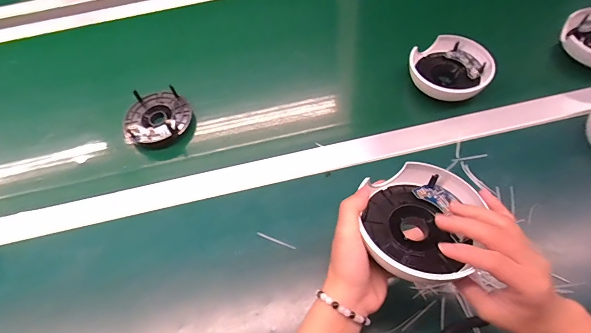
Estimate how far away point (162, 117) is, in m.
0.51
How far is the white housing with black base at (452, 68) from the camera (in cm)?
52.1
